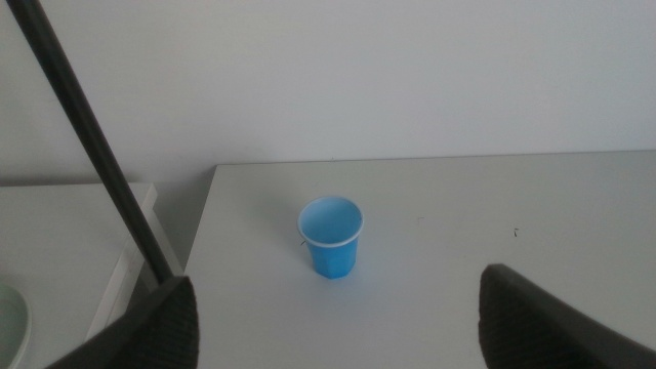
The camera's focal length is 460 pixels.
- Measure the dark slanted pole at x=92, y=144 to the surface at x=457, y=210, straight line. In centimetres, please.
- Best guess: 41.7 cm.
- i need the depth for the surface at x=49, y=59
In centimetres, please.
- The depth is 35.6 cm.
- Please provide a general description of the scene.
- A blue cup stands on a plain, light-coloured surface in front of a pale wall. A dark pole slants across the left side, where part of another pale surface and a rounded, light-coloured object are also visible. Two dark gripper fingers extend into view from the bottom corners.
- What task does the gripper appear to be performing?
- The gripper appears to be open and possibly approaching the item on the table to pick it up, although the photo alone does not confirm this.
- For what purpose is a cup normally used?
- A cup is normally used for holding liquids for drinking.
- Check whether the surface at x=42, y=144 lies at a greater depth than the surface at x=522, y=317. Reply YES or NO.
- YES
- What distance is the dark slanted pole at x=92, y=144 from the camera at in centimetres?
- 40.9 cm, roughly.
